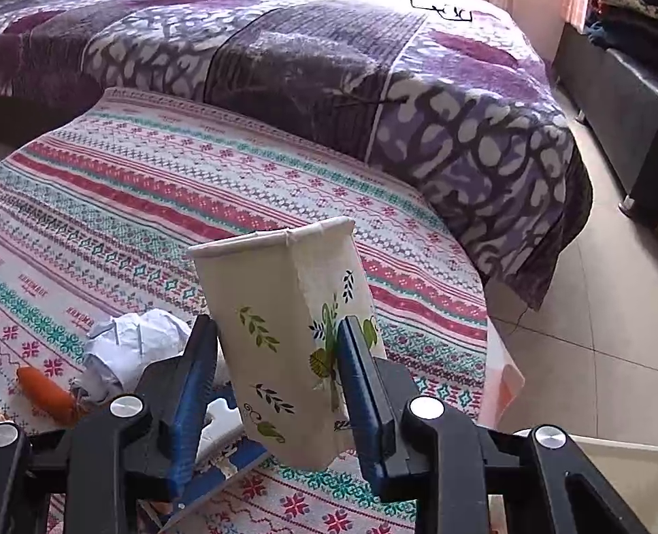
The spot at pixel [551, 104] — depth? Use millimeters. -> roughly 558 millimeters
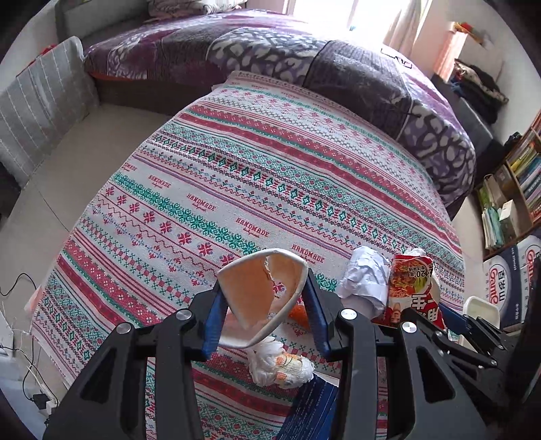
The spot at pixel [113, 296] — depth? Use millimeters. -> roughly 176 millimeters
